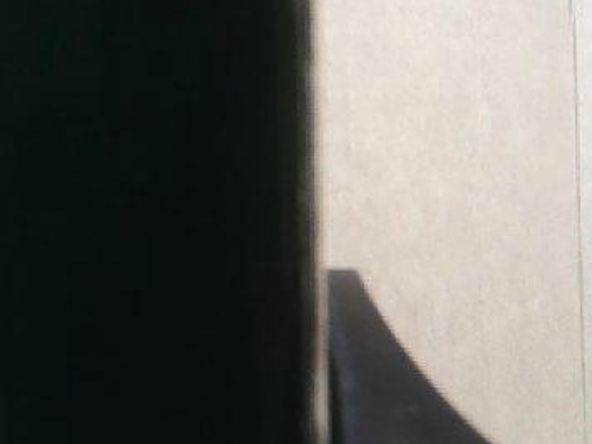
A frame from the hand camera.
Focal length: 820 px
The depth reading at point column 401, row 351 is 9.5 cm.
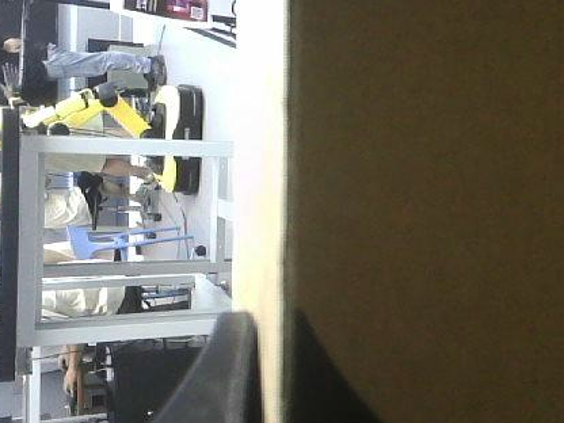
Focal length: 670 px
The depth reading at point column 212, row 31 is 250.4 cm.
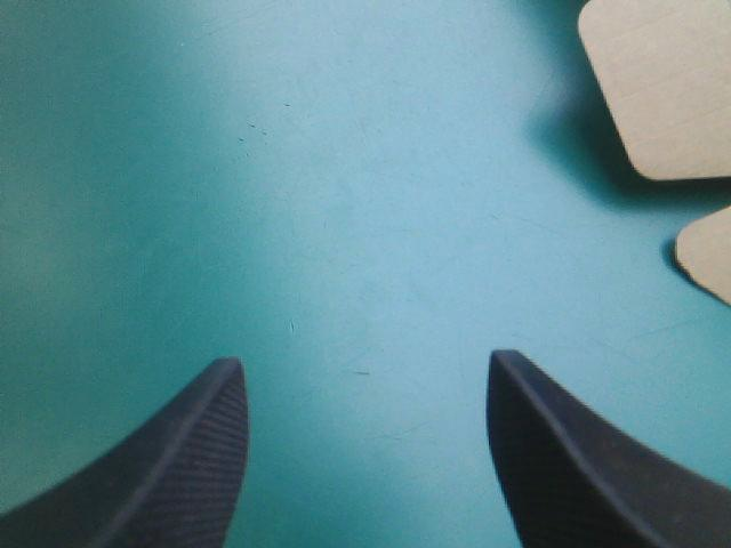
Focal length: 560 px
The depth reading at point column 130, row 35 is 42.1 cm.
